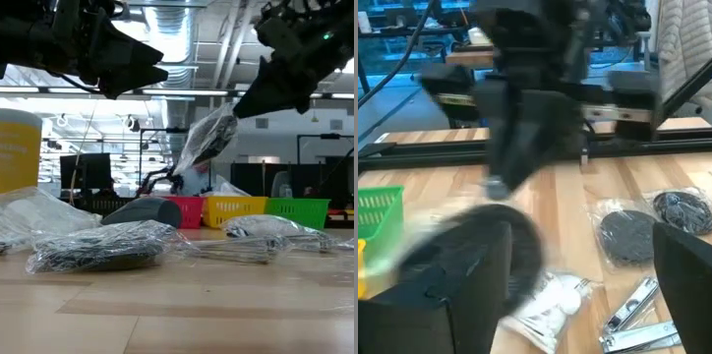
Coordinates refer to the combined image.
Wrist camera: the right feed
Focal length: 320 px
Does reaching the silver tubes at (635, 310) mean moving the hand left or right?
right
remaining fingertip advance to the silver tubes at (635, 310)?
15.1 centimeters
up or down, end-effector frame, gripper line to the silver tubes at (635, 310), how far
down 17.0 centimeters
